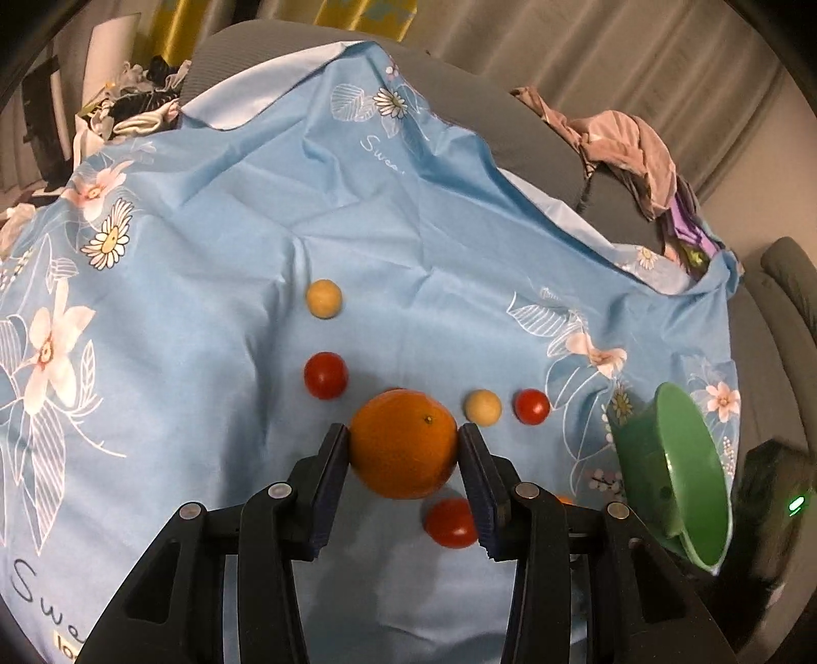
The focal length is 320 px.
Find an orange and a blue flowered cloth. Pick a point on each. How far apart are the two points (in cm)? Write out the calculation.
Orange: pixel (404, 434), depth ≈ 10.2 cm
Blue flowered cloth: pixel (160, 333), depth ≈ 15.2 cm
Difference in the image plane ≈ 15.7 cm
Depth difference = 15.2 - 10.2 = 5.0 cm
Distance = √(difference in the image plane² + depth difference²) = √(15.7² + 5.0²) = 16.5 cm
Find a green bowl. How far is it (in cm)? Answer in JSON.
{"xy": [668, 455], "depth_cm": 16.5}
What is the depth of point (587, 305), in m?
0.403
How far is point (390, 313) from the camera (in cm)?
24.7
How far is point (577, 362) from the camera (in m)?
0.270
